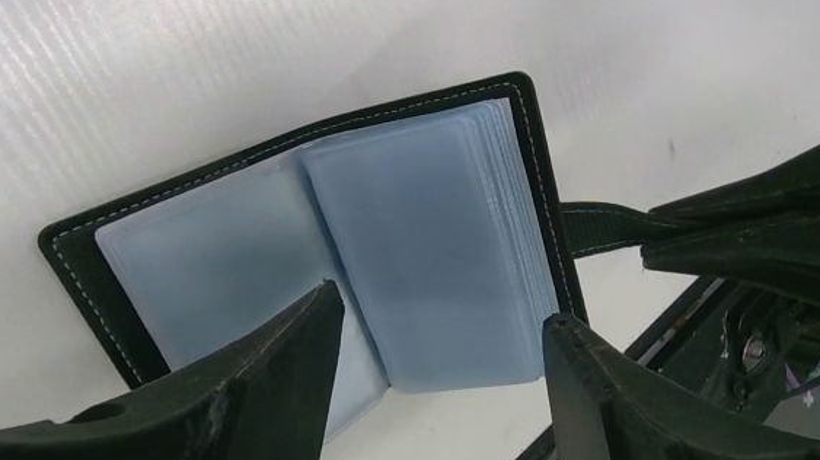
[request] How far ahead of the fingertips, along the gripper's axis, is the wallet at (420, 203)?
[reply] Looks like 0.042m.
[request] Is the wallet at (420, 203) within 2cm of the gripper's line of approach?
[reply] yes
